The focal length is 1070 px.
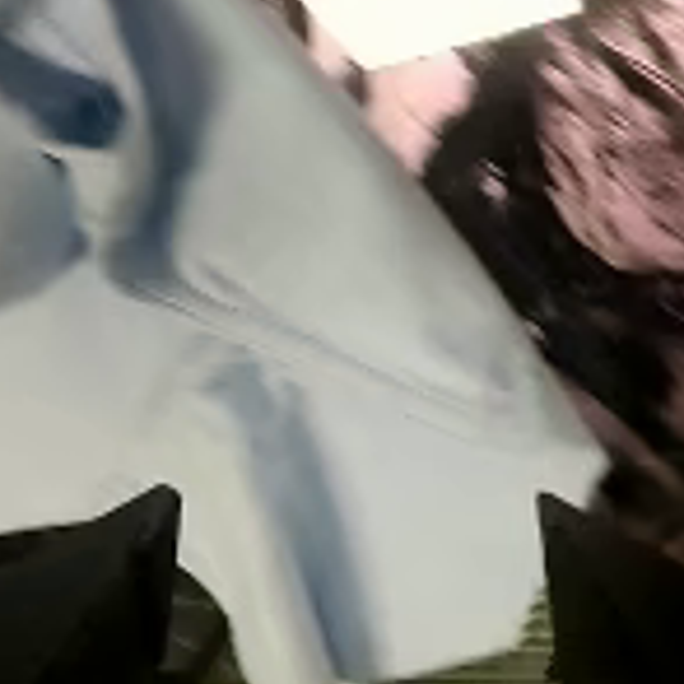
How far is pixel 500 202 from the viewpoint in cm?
29.6

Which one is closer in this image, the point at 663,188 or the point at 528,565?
the point at 663,188

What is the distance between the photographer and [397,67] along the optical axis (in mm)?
284

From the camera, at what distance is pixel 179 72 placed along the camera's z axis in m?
0.303

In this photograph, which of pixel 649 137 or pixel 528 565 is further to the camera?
pixel 528 565

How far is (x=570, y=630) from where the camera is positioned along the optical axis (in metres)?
0.147

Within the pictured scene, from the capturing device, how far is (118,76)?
312 millimetres

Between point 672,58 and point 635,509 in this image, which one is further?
point 635,509

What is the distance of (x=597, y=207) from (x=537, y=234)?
0.062 ft

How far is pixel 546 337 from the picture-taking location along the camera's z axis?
31.6 cm

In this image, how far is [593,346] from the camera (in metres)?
0.312

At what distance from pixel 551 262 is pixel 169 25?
4.88 inches

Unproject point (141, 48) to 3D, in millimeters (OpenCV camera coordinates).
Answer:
(-56, -82, 303)

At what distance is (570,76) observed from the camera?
0.269 metres

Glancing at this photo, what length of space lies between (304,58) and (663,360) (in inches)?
5.16

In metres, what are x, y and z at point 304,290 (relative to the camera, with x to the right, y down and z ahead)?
(-0.011, -0.015, 0.321)

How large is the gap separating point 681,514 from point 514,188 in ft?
0.396

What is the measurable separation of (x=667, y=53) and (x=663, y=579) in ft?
0.543

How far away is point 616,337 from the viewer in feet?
1.009

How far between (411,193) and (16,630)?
0.208 meters

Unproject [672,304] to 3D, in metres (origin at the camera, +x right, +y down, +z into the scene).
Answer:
(0.090, -0.010, 0.295)
